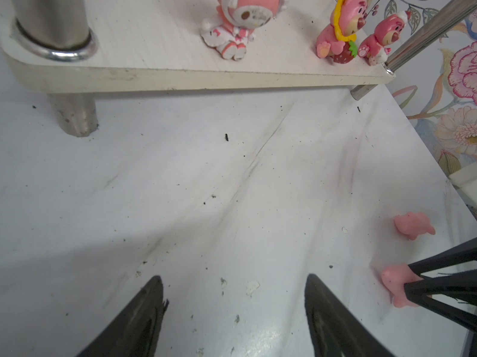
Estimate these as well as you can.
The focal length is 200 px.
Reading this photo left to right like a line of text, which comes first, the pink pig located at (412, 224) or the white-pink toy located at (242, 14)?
the white-pink toy

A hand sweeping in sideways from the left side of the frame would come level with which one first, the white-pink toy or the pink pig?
the white-pink toy

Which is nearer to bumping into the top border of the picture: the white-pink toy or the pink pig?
the white-pink toy

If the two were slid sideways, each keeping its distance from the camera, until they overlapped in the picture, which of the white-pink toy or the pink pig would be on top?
the white-pink toy

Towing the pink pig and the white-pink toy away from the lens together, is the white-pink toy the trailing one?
yes

